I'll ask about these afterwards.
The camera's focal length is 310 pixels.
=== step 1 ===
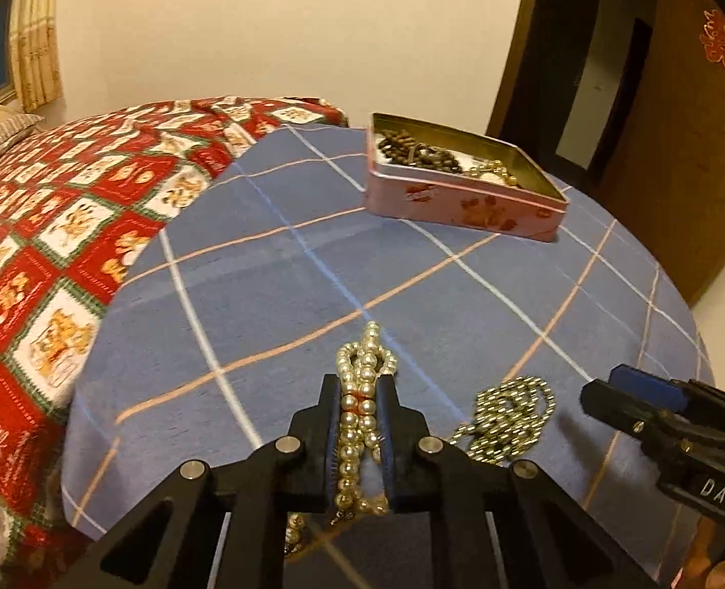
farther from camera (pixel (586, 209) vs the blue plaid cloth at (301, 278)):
Pixel (586, 209).
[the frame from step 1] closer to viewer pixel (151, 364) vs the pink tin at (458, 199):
Pixel (151, 364).
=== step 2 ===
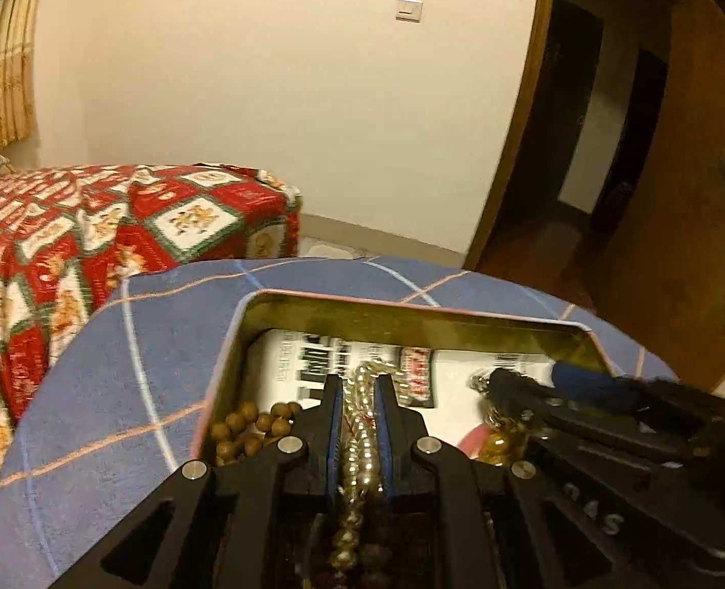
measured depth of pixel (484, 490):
0.06 m.
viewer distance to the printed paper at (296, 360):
0.15 m.
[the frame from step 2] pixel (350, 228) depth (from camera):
1.34 m.
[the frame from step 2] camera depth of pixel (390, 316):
0.15 m.
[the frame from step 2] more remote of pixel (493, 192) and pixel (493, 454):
Pixel (493, 192).
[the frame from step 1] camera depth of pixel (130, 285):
0.16 m.
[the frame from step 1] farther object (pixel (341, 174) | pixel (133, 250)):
Pixel (341, 174).
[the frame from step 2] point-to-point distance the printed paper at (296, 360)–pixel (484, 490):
0.11 m.
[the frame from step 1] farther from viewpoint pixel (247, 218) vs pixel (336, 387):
Pixel (247, 218).
